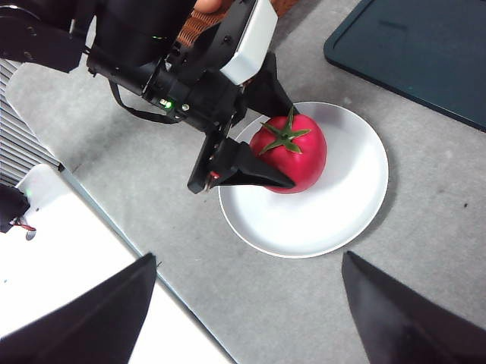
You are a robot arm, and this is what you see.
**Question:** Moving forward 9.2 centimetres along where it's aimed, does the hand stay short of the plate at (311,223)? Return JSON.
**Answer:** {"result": true}

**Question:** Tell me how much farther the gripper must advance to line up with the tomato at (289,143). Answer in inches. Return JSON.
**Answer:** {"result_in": 8.0}

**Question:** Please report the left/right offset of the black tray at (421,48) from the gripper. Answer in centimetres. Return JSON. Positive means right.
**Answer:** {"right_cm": 19.7}

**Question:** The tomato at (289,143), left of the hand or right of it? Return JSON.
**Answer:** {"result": "right"}

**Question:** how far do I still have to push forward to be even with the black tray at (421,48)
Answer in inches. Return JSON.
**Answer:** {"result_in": 12.6}

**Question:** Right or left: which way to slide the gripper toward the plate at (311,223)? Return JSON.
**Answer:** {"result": "right"}

